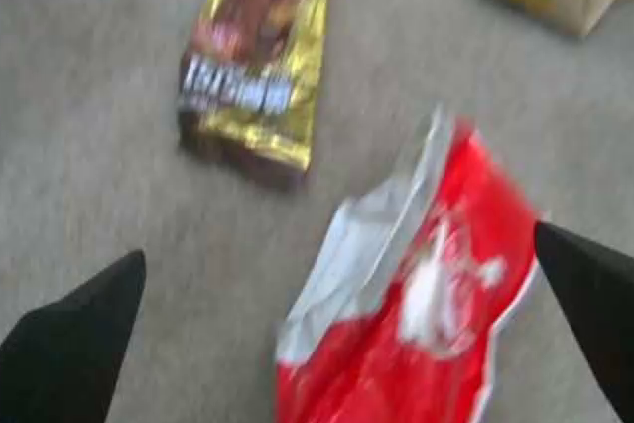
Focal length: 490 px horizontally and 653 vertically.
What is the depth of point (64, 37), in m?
0.28
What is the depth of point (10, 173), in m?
0.24
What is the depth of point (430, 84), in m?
0.31
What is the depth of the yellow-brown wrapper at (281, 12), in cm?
29.3
